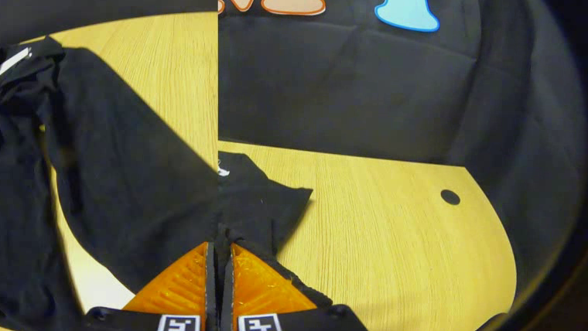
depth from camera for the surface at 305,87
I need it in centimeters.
Close to 58.7 cm.
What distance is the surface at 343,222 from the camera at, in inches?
It's roughly 15.2 in from the lens.
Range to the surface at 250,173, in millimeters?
Roughly 403 mm.
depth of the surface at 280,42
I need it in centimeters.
It's roughly 54.1 cm from the lens.
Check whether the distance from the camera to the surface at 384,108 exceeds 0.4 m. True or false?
True.
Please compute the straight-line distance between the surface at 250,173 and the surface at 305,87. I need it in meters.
0.309 m
